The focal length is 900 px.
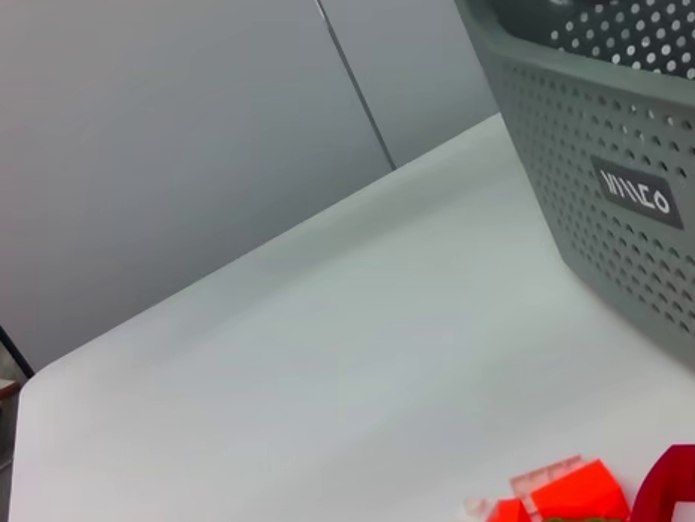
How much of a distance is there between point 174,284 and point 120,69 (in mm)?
208

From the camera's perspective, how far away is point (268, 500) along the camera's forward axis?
1.516 feet

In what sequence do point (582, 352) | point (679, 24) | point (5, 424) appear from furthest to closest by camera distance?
point (5, 424) > point (679, 24) > point (582, 352)

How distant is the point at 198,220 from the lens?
83.9 cm

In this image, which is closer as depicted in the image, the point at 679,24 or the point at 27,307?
the point at 679,24

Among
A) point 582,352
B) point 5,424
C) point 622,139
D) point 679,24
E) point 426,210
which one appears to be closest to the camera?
point 622,139

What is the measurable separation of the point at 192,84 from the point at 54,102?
11.6 centimetres

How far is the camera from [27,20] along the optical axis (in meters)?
0.743

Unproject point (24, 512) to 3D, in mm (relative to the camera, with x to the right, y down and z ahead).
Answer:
(-195, 152, 558)

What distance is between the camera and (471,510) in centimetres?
37.9

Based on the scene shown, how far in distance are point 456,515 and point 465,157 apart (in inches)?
15.02

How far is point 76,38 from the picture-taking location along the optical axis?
2.478 feet

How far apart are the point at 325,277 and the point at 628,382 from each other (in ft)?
0.905

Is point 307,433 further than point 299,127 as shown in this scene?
No

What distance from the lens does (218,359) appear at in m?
0.615

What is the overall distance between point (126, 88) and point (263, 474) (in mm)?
422

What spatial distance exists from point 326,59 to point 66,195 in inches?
10.27

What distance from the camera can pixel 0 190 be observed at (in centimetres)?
80.0

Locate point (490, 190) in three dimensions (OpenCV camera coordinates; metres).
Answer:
(0.103, -0.051, 0.649)

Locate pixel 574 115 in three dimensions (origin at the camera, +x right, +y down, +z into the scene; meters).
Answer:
(0.093, -0.060, 0.371)

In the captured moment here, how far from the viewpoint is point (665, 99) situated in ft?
0.925

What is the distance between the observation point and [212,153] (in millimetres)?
815

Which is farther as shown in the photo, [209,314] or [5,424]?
[5,424]
